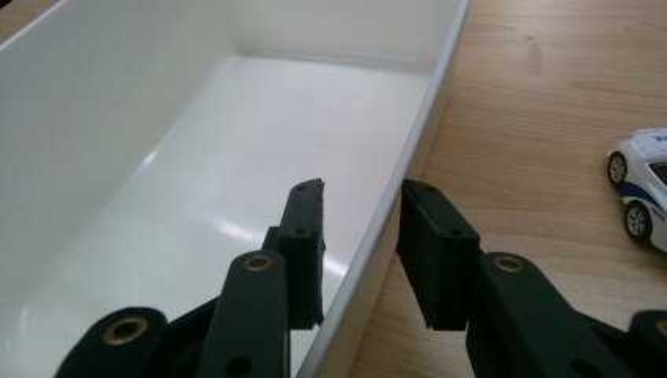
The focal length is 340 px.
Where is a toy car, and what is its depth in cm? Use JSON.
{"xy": [644, 185], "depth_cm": 14.0}
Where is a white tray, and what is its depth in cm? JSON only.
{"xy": [197, 158], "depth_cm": 22.5}
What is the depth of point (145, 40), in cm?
21.8
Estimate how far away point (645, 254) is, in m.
0.144
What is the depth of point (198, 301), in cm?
16.9
